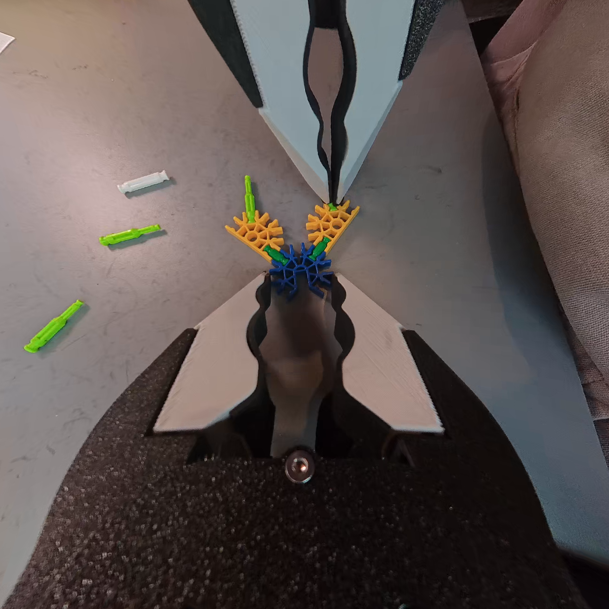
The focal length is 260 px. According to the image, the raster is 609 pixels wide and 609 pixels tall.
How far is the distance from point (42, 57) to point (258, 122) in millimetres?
197

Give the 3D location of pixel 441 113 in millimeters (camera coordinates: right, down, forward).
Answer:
(98, -136, 183)

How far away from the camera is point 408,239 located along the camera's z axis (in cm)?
16.0

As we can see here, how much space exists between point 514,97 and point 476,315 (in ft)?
0.534

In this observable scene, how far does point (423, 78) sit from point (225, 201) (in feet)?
0.575

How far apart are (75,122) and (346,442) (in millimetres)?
291

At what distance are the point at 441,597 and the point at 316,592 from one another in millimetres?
18

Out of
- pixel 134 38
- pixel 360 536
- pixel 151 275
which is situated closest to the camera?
pixel 360 536

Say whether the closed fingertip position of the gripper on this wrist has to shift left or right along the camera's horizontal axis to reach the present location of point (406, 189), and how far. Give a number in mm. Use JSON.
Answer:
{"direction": "right", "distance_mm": 67}

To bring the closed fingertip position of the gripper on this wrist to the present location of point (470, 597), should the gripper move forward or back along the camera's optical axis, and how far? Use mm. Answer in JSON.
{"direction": "back", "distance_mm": 115}

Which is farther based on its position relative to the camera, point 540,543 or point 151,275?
point 151,275

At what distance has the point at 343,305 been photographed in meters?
0.108

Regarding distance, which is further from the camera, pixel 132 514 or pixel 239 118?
pixel 239 118

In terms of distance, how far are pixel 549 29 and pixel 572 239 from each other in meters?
0.131

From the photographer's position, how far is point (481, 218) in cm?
16.1

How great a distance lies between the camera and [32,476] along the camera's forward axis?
13.3 cm

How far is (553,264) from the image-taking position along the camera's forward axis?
122mm

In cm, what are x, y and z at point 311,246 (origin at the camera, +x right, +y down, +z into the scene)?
(0.5, -3.5, 15.5)

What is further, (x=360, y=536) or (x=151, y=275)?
(x=151, y=275)

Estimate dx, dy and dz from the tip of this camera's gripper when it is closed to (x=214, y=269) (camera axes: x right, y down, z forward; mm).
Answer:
(-56, -7, 7)

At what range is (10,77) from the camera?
0.677 ft

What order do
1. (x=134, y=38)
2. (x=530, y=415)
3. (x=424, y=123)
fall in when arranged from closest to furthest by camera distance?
(x=530, y=415) → (x=424, y=123) → (x=134, y=38)

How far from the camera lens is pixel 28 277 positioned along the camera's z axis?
0.162m

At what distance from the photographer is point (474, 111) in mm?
182

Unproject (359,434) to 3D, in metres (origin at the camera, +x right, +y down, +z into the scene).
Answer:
(0.015, 0.036, 0.072)

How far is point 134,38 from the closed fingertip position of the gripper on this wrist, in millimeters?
258

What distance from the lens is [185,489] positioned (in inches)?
1.91
